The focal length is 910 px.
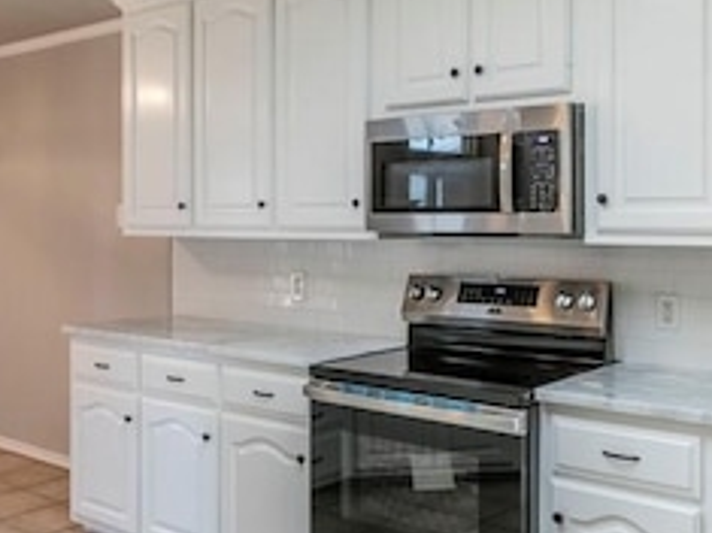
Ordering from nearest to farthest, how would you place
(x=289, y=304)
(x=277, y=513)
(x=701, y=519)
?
(x=701, y=519) → (x=277, y=513) → (x=289, y=304)

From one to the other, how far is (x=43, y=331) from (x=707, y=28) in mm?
3870

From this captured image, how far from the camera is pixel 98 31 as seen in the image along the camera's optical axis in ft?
15.1

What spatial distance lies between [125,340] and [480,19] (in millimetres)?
1873

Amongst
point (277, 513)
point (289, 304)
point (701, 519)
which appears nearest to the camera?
point (701, 519)

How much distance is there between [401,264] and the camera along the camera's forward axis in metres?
3.54

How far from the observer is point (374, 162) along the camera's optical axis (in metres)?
3.14

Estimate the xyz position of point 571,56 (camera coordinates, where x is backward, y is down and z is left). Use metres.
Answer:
(-2.74, -0.64, -0.64)

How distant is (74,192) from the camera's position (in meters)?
4.85

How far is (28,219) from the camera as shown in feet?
16.8

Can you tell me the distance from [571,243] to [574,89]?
56cm

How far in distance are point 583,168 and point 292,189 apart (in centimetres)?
115

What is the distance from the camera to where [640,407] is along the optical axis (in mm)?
2397

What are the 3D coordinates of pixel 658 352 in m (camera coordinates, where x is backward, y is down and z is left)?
(-2.91, 0.25, -0.92)

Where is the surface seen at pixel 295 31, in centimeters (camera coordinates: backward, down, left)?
(-340, -90, 24)

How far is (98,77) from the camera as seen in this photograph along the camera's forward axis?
4.66 m

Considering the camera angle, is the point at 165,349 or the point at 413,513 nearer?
the point at 413,513

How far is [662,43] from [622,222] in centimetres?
51

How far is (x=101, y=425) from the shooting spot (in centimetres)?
381

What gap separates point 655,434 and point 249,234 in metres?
1.76

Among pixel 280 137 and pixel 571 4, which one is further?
pixel 280 137

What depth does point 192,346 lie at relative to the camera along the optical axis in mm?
3415

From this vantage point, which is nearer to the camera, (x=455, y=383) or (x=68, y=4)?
(x=455, y=383)
